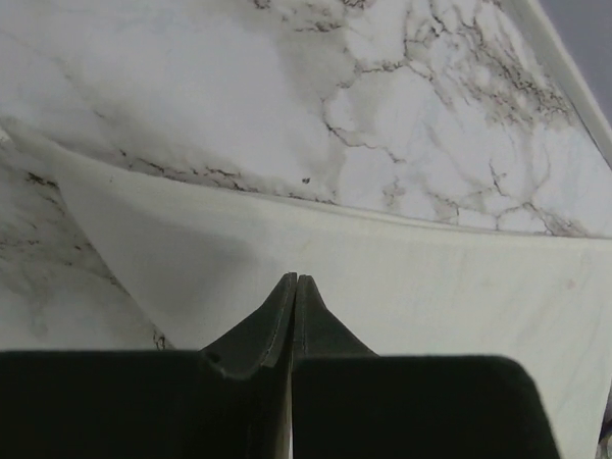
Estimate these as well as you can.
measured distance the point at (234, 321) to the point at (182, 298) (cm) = 2.6
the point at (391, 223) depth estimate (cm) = 21.7
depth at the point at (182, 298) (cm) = 16.6
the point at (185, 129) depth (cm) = 15.8
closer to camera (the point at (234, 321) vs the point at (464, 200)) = point at (234, 321)
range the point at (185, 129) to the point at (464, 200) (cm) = 17.0
